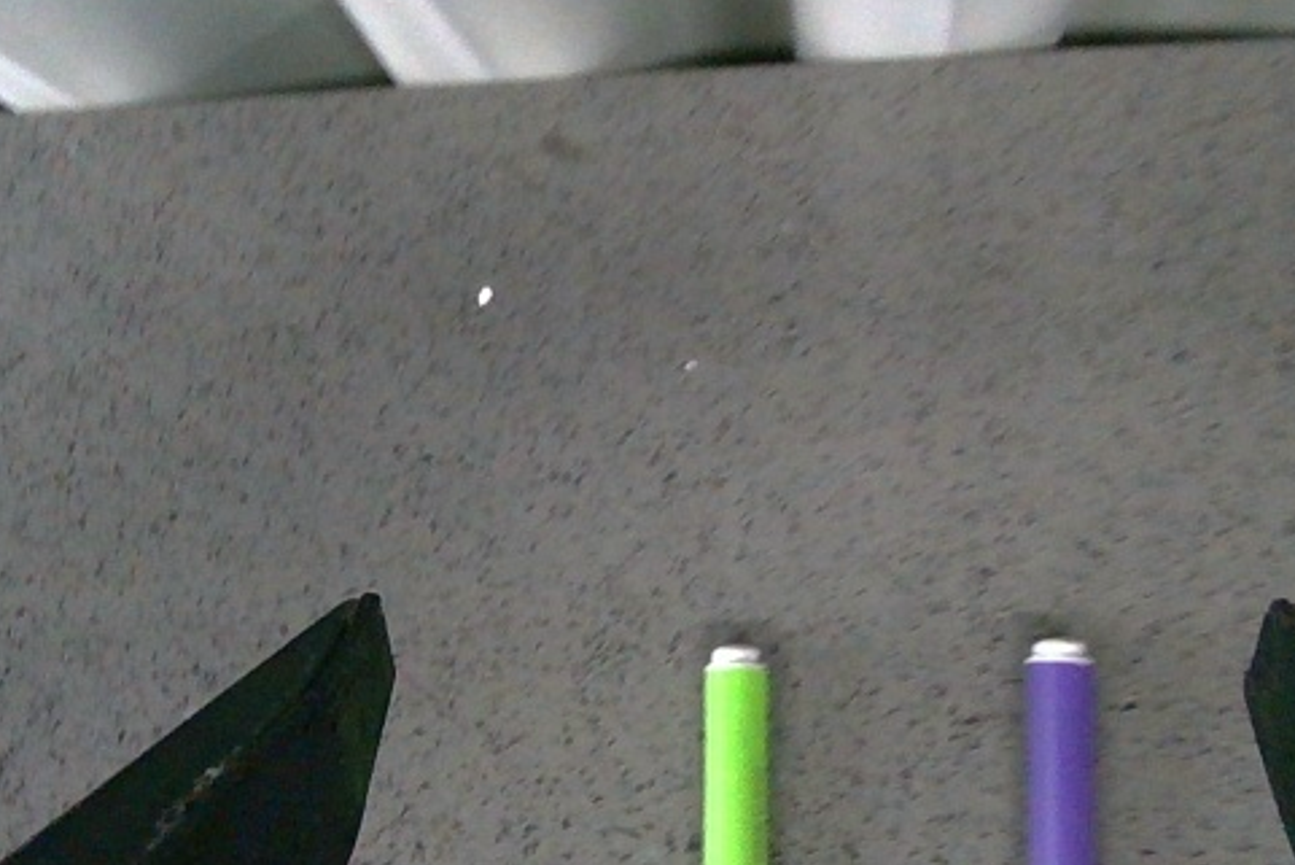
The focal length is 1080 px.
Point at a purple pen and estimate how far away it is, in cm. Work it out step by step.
Location: (1062, 836)
Endpoints: (1028, 843), (1098, 843)
Span in the image = 1098 - 1028 = 70 px
Actual span ≈ 1.6 cm
Depth = focal length · actual span / span in the image = 1080 · 1.6 / 70 = 24.7 cm
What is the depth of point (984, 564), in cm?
27.8
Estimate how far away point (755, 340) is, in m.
0.31
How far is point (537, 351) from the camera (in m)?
0.32
